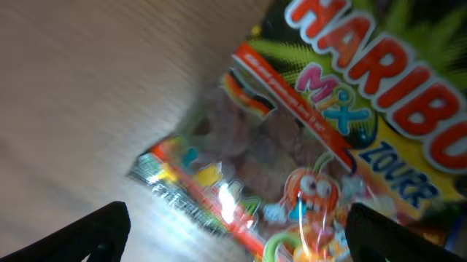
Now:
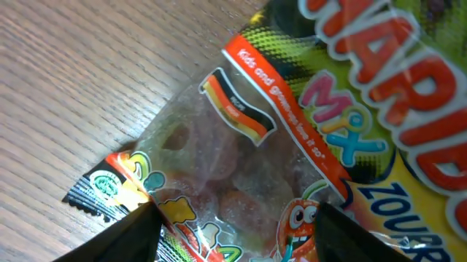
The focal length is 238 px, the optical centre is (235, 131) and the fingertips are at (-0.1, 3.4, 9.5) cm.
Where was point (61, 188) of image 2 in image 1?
[123, 167]
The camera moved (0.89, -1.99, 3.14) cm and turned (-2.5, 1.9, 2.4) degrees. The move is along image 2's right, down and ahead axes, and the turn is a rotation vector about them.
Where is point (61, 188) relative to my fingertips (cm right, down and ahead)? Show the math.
Match in image 1: (123, 167)
Lens distortion: small
With the camera's turn undone = (123, 167) rotated by (2.5, -1.9, -2.4) degrees = (115, 162)
Disparity in x = 115 - 61 = 54 px
Pixels from centre = 115 - 235 = -120 px
Depth = (focal length * move right - pixels from centre * move ahead) / disparity = (238 * 0.89 - (-120) * 3.14) / 54 = (211.82 - (-376.8)) / 54 = 588.62 / 54 = 10.9 cm
Right of the camera ~ -8.1 cm
Down from the camera ~ 2.7 cm
Offset = (right, down, depth) - fingertips = (-8.1, 2.7, 10.9) - (-0.1, 3.4, 9.5) = (-8.0, -0.7, 1.4) cm
Between the fingers? no
